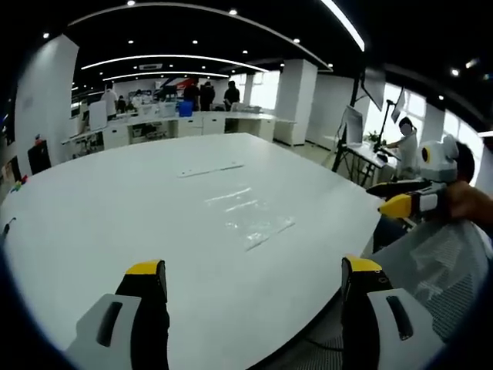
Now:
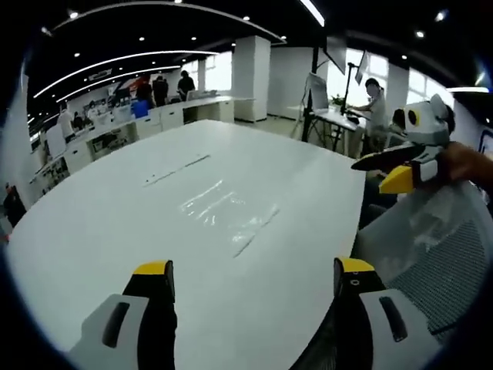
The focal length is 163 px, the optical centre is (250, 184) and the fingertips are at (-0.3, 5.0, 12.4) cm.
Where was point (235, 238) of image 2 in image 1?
[249, 238]
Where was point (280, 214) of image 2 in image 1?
[294, 226]
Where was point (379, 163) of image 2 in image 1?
[389, 192]
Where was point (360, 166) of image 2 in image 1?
[373, 191]
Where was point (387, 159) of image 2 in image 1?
[396, 189]
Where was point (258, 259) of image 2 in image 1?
[265, 259]
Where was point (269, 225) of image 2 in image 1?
[284, 233]
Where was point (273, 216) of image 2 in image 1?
[288, 226]
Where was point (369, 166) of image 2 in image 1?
[380, 193]
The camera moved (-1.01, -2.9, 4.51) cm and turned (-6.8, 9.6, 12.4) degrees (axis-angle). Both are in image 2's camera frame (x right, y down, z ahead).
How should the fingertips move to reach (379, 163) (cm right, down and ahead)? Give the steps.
In image 1: (389, 192)
Lens distortion: too large to triangulate
Depth ≈ 21.3 cm
Right of the camera ≈ 22.1 cm
Down from the camera ≈ -3.7 cm
From the fingertips = (right, down, depth) − fingertips = (22.1, -3.7, 21.3) − (-0.3, 5.0, 12.4) = (22.4, -8.7, 8.9) cm
Between the fingers? no
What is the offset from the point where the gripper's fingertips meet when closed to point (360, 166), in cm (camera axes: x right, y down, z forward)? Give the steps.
In image 1: (373, 191)
Lens distortion: too large to triangulate
Depth ≈ 23.8 cm
Right of the camera ≈ 19.4 cm
Down from the camera ≈ -3.3 cm
From the fingertips = (right, down, depth) − fingertips = (19.4, -3.3, 23.8) − (-0.3, 5.0, 12.4) = (19.7, -8.3, 11.4) cm
Between the fingers? no
